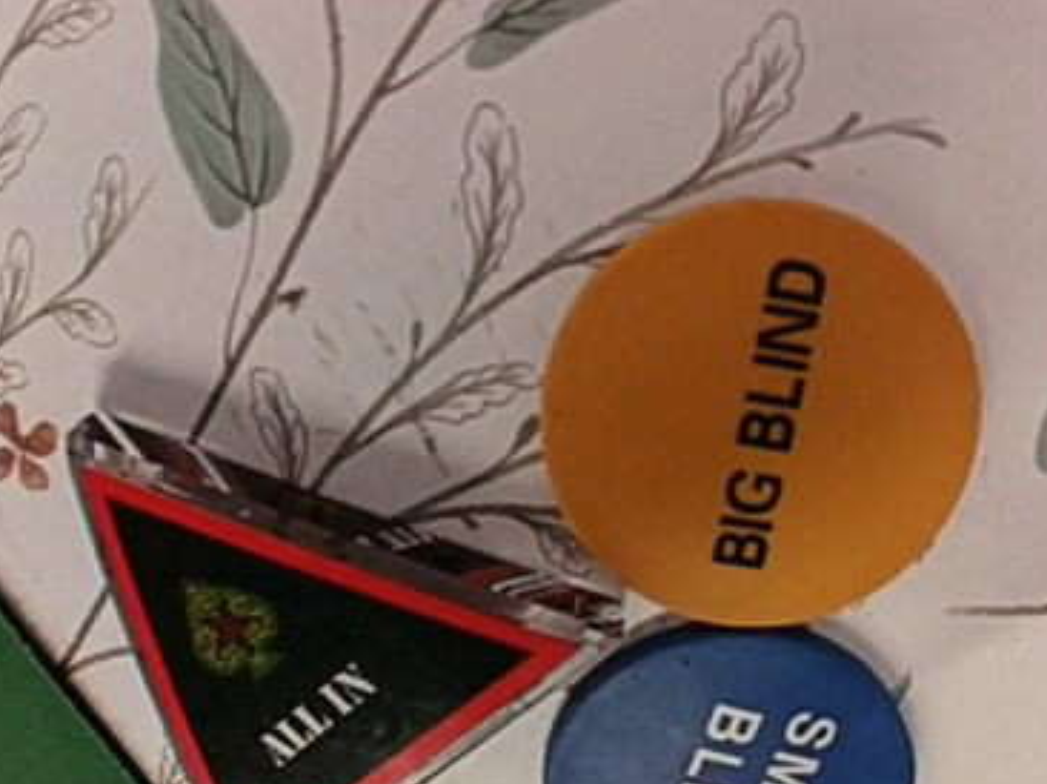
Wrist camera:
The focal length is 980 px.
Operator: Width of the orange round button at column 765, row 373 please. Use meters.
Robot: 0.048 meters
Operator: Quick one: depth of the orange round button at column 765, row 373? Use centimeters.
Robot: 10.2 centimeters
